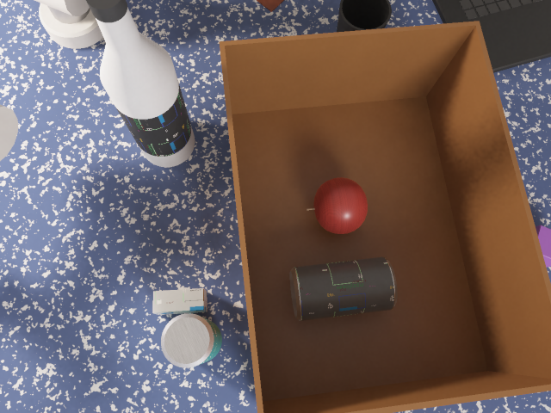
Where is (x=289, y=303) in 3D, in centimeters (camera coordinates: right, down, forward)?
(1.8, 12.6, 62.3)

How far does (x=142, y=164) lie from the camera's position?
669mm

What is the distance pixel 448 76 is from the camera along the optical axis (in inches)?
24.88

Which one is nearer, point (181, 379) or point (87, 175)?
point (181, 379)

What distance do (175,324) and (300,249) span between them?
21.7cm

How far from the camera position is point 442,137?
2.196ft

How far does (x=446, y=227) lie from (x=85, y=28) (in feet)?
1.898

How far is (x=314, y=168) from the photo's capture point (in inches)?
26.56

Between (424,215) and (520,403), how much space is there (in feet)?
0.865

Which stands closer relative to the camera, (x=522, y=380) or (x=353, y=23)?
(x=522, y=380)

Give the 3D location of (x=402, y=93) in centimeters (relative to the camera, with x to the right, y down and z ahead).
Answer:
(18.3, -16.3, 69.4)

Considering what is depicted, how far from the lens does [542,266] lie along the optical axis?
0.478m

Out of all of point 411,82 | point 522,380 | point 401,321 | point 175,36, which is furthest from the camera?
point 175,36

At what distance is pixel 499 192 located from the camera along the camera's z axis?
0.539m

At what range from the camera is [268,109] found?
27.24 inches

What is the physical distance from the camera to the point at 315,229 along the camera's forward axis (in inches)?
25.62

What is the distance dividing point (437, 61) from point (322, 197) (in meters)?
0.232
